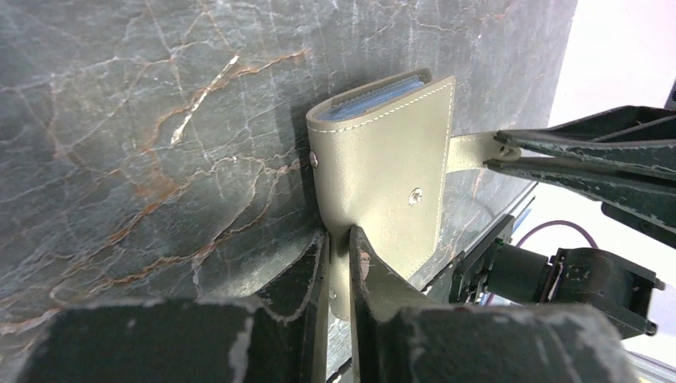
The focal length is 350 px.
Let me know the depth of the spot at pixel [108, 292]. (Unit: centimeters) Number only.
9.1
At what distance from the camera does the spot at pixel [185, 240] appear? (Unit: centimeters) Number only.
10.5
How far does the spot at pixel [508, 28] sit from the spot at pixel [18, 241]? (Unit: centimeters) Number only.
33.6
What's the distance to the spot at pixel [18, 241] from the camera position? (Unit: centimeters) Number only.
7.4
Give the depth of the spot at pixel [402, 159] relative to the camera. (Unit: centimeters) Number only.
14.6
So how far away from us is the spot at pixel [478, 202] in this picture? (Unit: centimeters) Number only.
35.0
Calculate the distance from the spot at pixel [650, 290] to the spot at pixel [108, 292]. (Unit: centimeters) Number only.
42.1
